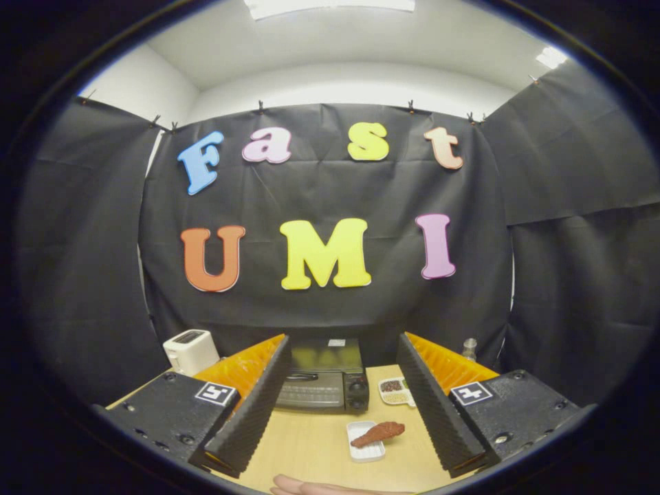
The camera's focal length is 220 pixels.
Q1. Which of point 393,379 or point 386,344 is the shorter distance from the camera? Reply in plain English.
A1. Point 393,379 is the nearer one.

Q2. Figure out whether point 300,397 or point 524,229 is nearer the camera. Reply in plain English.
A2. Point 300,397 is closest.

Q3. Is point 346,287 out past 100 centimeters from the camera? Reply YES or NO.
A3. NO

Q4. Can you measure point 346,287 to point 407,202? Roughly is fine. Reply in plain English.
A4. They're about 47 centimeters apart.

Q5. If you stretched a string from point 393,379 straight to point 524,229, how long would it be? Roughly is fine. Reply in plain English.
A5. 92 centimeters or so.

